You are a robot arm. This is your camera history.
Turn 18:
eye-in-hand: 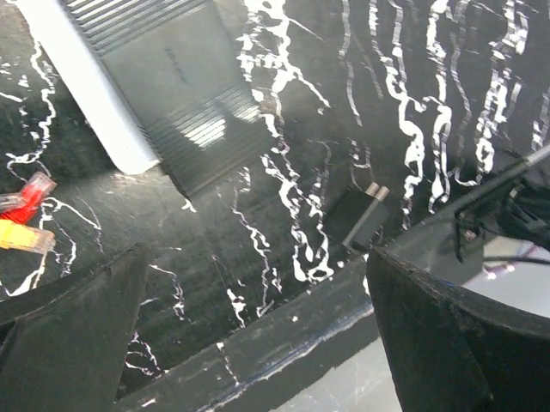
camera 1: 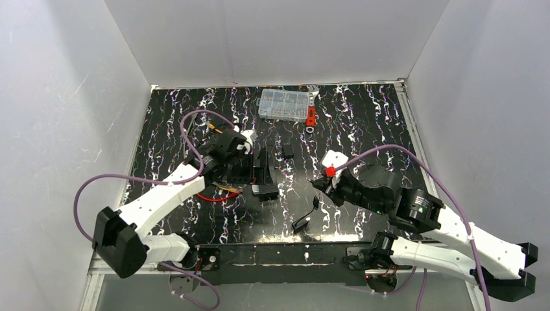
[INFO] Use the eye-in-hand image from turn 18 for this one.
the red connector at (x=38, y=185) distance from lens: 8.3in.
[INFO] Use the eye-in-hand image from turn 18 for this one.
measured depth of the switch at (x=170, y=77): 7.5in.
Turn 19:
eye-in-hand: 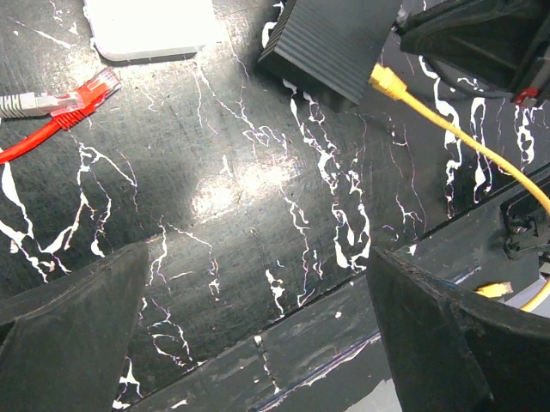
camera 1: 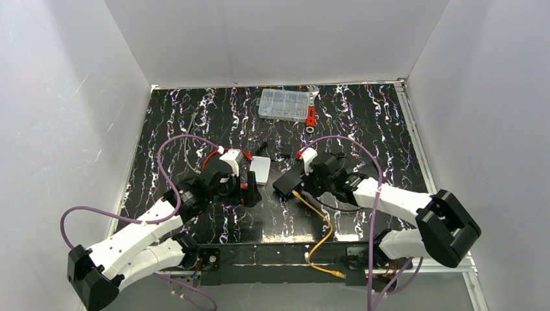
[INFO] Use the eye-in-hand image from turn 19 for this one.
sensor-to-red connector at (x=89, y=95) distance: 8.2in.
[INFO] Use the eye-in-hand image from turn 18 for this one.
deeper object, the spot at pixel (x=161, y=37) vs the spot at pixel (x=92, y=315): The spot at pixel (x=161, y=37).
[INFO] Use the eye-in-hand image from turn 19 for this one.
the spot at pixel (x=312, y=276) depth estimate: 12.2in.
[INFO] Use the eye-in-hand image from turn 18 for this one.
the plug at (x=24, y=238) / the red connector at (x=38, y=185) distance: 1.5in.
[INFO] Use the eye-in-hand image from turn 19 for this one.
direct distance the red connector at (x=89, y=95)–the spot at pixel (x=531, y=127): 16.9in.
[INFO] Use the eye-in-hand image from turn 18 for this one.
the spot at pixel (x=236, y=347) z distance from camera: 13.3in.
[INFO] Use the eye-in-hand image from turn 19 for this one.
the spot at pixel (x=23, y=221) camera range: 8.4in.
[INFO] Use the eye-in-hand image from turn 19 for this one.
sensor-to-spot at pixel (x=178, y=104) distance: 9.6in.
